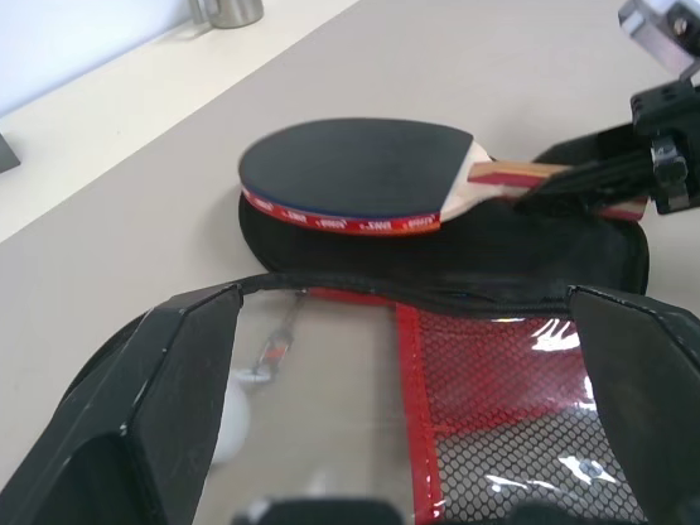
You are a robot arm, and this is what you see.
[INFO] the point at (189, 442) or the point at (334, 335) nearer camera: the point at (189, 442)
[INFO] more distant of the point at (529, 206) / the point at (289, 487): the point at (529, 206)
[INFO] depth at the point at (513, 356): 23.3cm
[INFO] est. distance the point at (320, 473) to the point at (529, 206): 17.9cm
[INFO] the point at (580, 172) depth: 25.0cm
